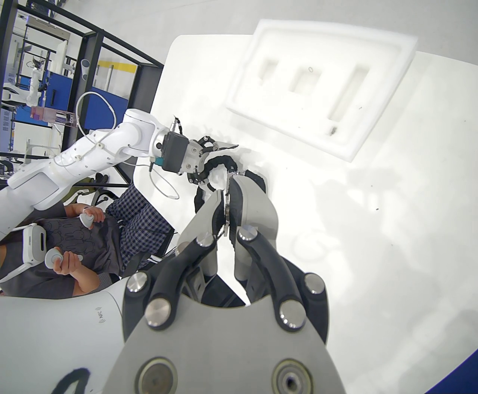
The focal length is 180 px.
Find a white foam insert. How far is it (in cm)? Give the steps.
Position in the image: (321, 84)
Edge pixels: (293, 137), (341, 24)
Apparent size = sqrt((341 - 293)^2 + (137 - 24)^2) = 123 px
Real size: about 20.6 cm
Depth = focal length * real size / apparent size = 180 * 20.6 / 123 = 30.1 cm
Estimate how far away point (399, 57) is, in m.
0.232
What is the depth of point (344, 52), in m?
0.281
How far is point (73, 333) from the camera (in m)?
0.325
